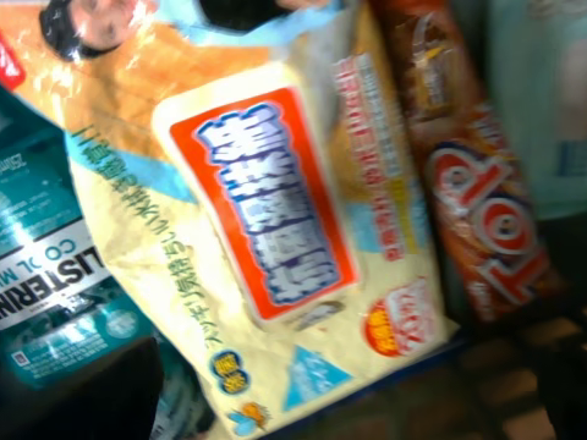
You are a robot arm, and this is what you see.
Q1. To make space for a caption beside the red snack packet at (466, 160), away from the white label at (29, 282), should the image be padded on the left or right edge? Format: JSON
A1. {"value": "right"}

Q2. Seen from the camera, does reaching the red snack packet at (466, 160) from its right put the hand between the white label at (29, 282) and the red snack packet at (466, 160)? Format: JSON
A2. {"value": "no"}

